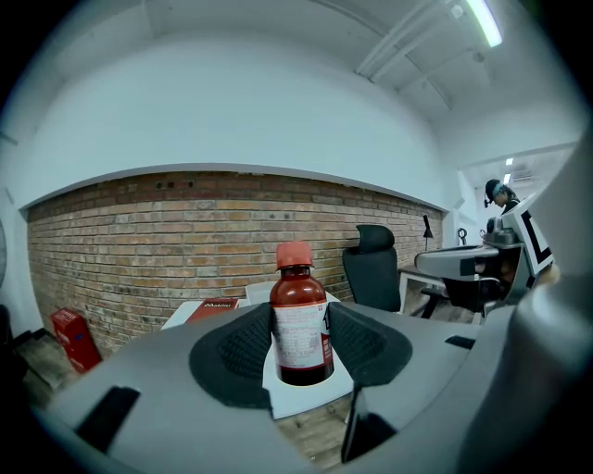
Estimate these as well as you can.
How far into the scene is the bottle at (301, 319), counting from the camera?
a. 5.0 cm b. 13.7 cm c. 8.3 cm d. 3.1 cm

c

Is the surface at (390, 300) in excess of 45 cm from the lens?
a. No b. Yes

b

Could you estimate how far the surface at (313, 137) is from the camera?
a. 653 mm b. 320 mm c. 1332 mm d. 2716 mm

a

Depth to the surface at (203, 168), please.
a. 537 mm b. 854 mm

a

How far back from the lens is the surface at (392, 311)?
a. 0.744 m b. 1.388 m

a

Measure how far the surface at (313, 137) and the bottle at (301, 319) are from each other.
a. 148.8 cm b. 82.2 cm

b

